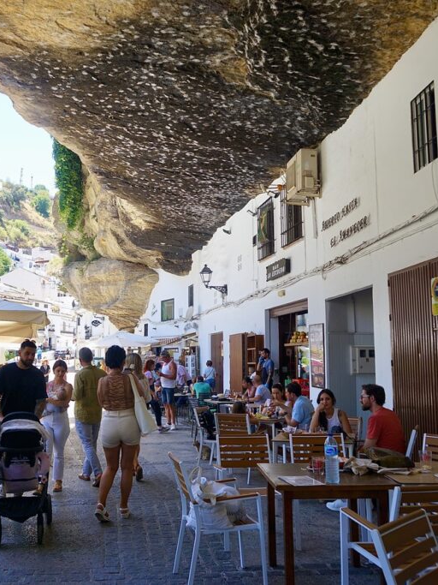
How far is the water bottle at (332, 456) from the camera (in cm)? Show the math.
Edges: (331, 434), (332, 484)
Physical size ≈ 34.2 cm
Size in the image = sqrt((332 - 331)^2 + (484 - 434)^2) = 50 px
Focal length ≈ 550 px
Depth = focal length * physical size / size in the image = 550 * 34.2 / 50 = 376.2 cm
